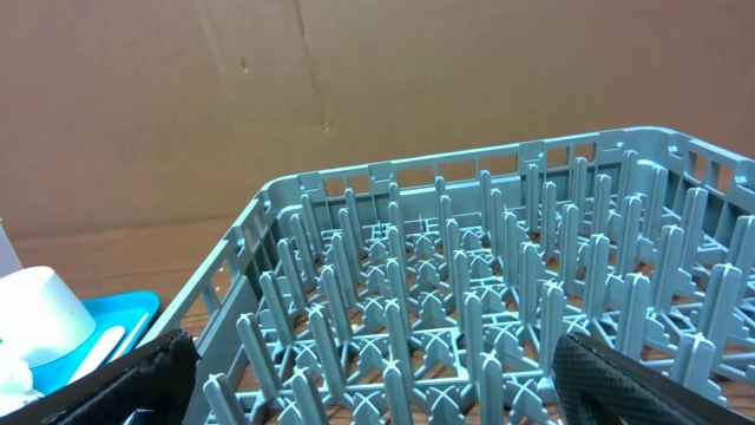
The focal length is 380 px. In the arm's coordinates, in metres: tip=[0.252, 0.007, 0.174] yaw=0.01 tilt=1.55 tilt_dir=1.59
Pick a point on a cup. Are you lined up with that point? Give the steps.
Cup: at (48, 324)
Spot straight below the gripper: below the picture
Offset right in the picture ≈ -0.358 m
Offset up in the picture ≈ 0.222 m
Picture right, in the arm's axes = (cos(yaw), sin(yaw)) = (cos(0.01), sin(0.01)) = (1.000, 0.010)
Picture up, in the arm's axes = (-sin(yaw), cos(yaw)) = (-0.010, 1.000)
Move = offset right · picture right + offset up · picture up = -0.358 · (1.000, 0.010) + 0.222 · (-0.010, 1.000) = (-0.360, 0.218) m
New position = tip + move = (0.252, 0.007) + (-0.360, 0.218) = (-0.108, 0.225) m
Distance to move = √((-0.360)² + 0.218²) = 0.421 m
Lined up (within 0.02 m)? 0.421 ≥ 0.02, so no
